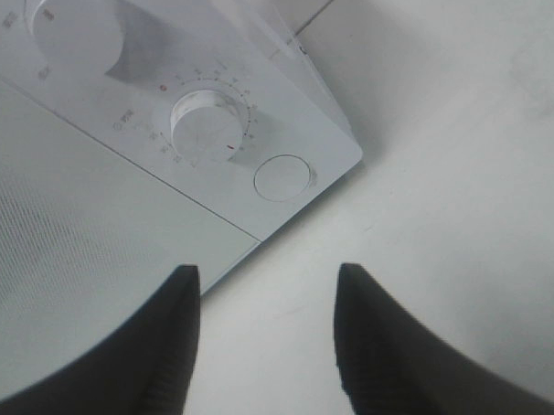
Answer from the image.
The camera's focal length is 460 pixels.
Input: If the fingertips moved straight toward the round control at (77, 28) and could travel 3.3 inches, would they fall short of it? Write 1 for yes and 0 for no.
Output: 1
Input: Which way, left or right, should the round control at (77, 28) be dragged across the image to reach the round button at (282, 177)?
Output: right
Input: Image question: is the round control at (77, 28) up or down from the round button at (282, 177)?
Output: up
